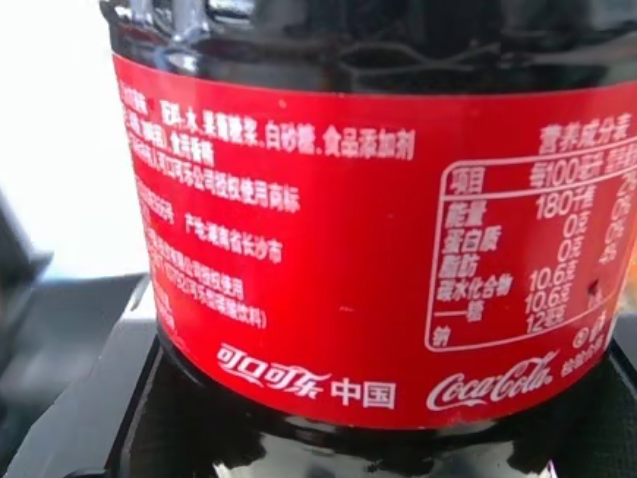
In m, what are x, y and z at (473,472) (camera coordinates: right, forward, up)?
(0.017, 0.064, -0.026)

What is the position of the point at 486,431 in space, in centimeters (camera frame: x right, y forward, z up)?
(1.8, 6.1, -2.1)

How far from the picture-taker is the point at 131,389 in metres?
0.066

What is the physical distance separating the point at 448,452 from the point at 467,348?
0.044ft

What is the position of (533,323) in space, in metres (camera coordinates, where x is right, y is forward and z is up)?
(0.021, 0.056, -0.008)

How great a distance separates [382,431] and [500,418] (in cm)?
1.3

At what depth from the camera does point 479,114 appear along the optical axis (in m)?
0.048

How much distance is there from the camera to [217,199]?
5.4 cm

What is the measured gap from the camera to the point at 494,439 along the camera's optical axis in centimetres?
6.2

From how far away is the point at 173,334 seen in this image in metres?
0.065

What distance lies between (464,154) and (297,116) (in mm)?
14

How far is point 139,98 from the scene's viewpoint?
56mm

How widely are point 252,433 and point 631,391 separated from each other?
4.4cm

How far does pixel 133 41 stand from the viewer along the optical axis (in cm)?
5.6

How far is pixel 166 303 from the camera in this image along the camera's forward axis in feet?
0.211

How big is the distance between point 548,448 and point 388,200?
0.042 metres

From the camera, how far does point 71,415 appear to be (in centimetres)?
6.4
